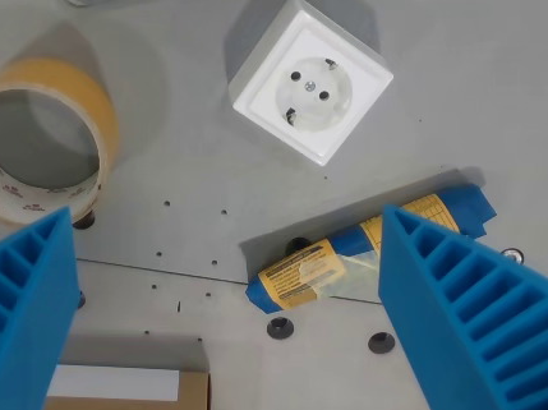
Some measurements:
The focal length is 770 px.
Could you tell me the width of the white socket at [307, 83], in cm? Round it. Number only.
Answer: 7
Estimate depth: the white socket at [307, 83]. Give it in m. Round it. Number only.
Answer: 0.41
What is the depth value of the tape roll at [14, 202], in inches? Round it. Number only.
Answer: 18
